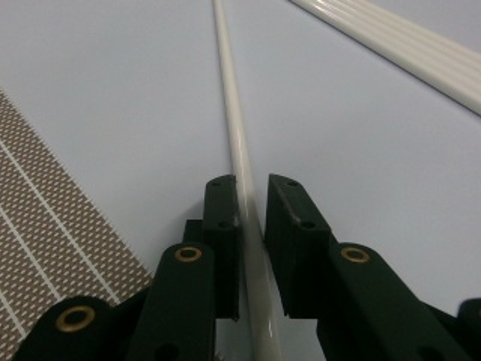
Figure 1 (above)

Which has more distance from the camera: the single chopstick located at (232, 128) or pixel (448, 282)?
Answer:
the single chopstick located at (232, 128)
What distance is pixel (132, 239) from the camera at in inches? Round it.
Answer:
4 inches
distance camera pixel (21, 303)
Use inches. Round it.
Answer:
4 inches
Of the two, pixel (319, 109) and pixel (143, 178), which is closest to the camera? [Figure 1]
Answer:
pixel (143, 178)
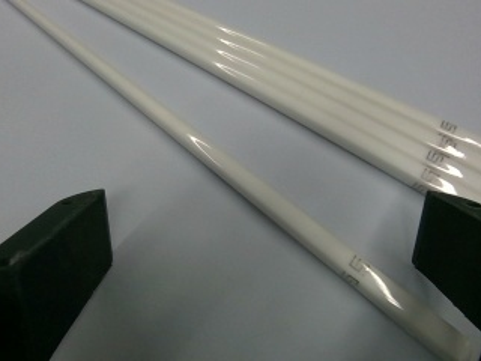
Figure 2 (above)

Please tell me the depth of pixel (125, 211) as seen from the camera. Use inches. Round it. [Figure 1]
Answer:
5 inches
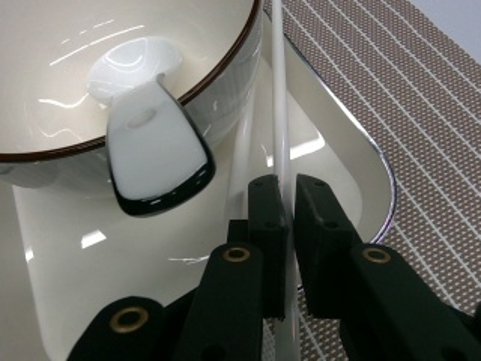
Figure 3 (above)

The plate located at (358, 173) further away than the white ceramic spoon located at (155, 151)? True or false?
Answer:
true
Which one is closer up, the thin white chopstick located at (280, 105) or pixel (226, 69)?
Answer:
pixel (226, 69)
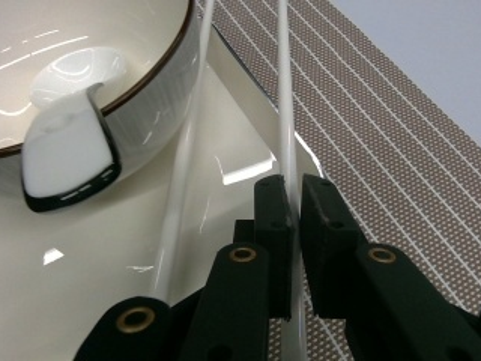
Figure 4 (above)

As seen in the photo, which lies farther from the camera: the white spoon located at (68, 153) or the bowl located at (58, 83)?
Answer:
the bowl
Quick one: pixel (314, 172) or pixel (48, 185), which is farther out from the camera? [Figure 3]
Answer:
pixel (314, 172)
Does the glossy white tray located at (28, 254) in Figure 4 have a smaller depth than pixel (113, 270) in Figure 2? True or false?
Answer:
false
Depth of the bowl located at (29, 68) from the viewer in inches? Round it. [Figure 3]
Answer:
5 inches
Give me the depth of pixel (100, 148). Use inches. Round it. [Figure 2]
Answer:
5 inches
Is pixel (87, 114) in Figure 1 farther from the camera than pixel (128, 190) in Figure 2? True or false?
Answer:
true
